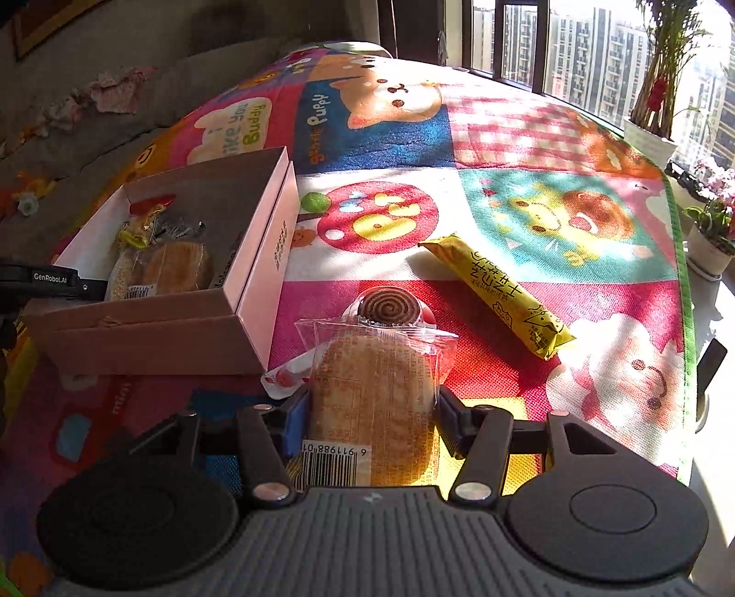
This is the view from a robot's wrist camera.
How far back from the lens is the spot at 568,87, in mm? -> 1981 millimeters.
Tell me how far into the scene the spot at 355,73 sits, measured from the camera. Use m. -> 0.438 meters, roughly.
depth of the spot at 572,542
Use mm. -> Roughly 39 millimeters.
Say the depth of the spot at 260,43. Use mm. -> I'd say 1013 millimeters.
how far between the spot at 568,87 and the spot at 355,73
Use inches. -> I'd say 104.1 inches.
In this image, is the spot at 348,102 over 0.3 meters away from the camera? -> yes
